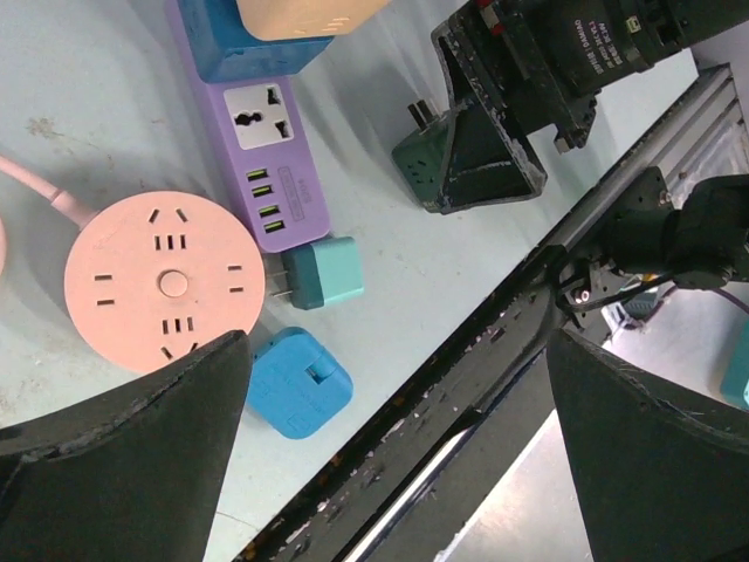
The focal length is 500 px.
sideways move needed to align with the blue cube socket at (301, 391)? Round it.

Left 0.06 meters.

How far are the tips of the gripper jaws from the green cube adapter at (321, 262)? Round it.

Around 0.18 meters.

Along the approach vector, what's the offset from the TCP to the blue cube socket at (301, 391)? Round it.

Around 0.07 meters.

